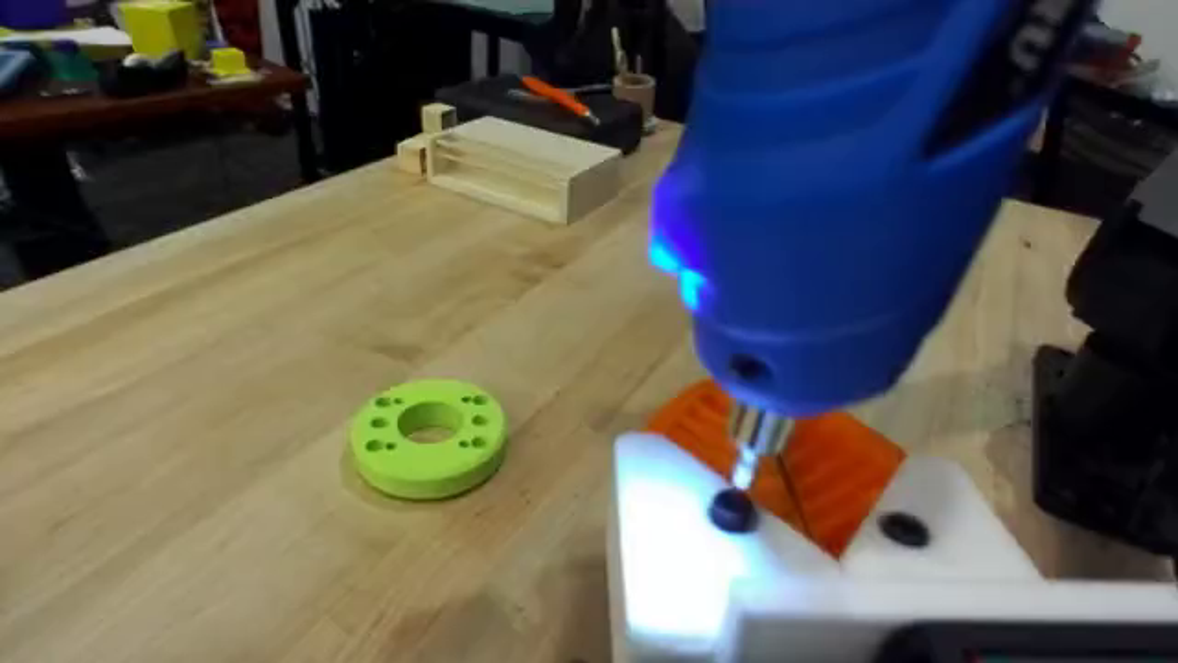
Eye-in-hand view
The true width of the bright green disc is 85 mm.
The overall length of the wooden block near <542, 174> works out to 212 mm.
